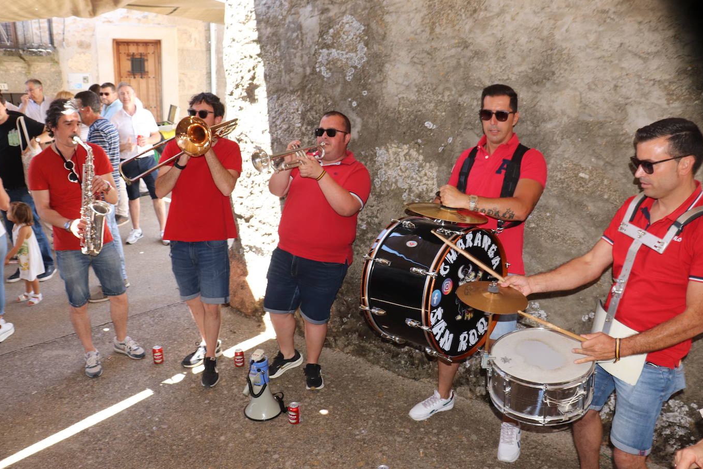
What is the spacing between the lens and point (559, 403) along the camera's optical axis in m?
2.52

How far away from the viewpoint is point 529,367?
2626 millimetres

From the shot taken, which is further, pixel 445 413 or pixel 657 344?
pixel 445 413

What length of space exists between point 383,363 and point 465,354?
1.32m

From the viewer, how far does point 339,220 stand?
12.4ft

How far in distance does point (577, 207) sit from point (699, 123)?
767mm

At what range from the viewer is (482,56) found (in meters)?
3.47

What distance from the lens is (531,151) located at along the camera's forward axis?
320 cm

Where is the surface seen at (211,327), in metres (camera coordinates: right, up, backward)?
(-1.07, -0.71, -4.13)

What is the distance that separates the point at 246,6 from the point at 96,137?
2472mm

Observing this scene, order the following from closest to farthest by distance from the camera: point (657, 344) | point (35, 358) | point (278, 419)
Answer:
point (657, 344) < point (278, 419) < point (35, 358)

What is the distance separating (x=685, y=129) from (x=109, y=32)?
1332 cm

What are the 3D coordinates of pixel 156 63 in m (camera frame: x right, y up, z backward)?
(-4.87, 4.27, -13.50)

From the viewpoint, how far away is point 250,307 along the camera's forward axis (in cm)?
514

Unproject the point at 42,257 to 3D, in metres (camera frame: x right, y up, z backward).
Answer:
(-3.46, -0.26, -6.05)

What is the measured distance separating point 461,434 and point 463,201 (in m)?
1.60

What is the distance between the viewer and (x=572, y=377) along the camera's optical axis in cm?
251

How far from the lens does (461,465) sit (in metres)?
3.27

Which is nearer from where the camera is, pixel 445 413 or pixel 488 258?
pixel 488 258

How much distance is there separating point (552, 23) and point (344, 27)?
155cm

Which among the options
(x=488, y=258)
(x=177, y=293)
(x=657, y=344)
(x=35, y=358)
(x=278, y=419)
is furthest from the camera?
(x=177, y=293)

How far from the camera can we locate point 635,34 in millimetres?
2931

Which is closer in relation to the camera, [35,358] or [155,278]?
[35,358]
